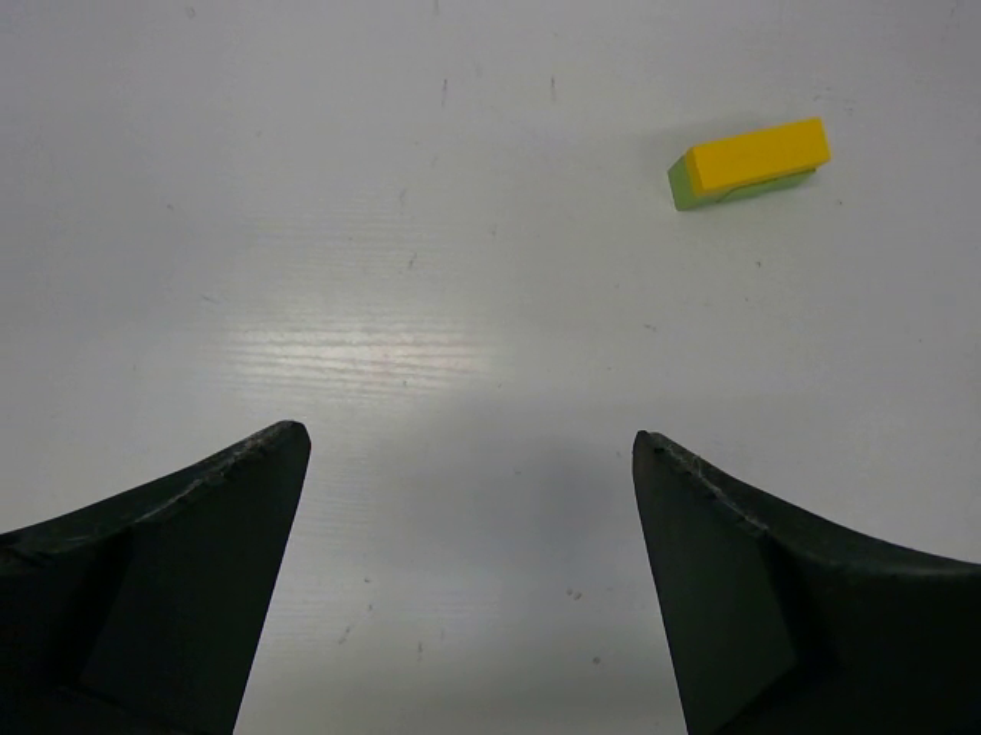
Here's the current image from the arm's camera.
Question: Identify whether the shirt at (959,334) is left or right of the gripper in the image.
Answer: This photo doesn't show any shirt.

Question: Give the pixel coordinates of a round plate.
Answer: I'd need a view that shows the round plate, and this one doesn't.

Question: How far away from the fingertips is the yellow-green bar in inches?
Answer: Close to 10.3in.

